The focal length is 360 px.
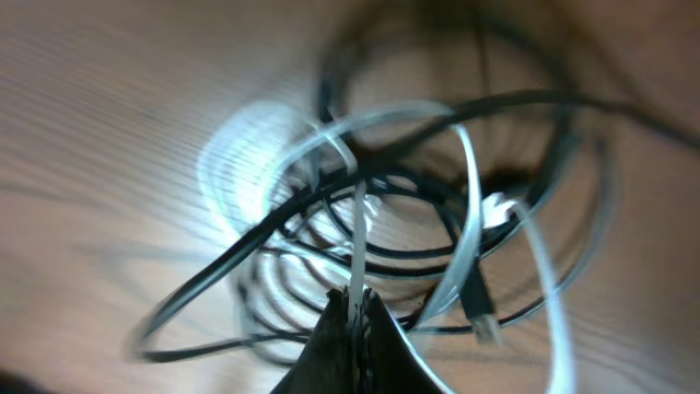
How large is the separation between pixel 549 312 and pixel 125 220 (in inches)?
10.52

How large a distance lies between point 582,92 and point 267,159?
158 millimetres

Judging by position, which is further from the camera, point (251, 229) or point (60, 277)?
point (60, 277)

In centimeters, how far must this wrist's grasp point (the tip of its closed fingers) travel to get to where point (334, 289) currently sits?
12.5

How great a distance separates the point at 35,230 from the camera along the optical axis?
8.82 inches

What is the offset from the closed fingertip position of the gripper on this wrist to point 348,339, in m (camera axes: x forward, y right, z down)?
(-0.025, 0.001, -0.006)

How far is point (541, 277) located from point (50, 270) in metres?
0.317

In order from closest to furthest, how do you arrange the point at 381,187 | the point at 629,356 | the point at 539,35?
the point at 539,35 → the point at 381,187 → the point at 629,356

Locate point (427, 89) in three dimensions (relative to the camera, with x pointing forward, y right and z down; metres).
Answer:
(0.170, 0.038, -0.051)

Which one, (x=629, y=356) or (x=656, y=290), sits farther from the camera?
(x=629, y=356)

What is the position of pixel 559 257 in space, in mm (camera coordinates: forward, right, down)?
(202, 122, 36)

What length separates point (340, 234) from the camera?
0.673ft

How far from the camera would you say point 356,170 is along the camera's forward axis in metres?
0.188

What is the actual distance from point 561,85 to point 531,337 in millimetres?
158

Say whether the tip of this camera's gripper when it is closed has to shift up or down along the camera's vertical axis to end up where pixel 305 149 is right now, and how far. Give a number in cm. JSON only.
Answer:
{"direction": "up", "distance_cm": 5.9}

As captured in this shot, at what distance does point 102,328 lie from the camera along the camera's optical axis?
0.258 metres

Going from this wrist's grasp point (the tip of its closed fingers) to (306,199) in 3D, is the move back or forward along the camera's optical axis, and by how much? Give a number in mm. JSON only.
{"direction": "forward", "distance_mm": 95}

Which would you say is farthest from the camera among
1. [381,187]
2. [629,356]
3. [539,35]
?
[629,356]

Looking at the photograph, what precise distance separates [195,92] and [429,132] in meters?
0.120

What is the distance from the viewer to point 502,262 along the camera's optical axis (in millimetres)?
206

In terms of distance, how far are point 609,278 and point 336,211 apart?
16.4 cm

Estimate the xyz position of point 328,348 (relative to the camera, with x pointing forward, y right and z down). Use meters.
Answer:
(0.064, -0.003, 0.028)

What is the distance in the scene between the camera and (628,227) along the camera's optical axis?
0.191m

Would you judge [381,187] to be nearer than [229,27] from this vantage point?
No

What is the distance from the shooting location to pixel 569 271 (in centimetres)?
20.5

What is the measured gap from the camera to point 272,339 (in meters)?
0.248

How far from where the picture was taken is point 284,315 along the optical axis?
0.777ft
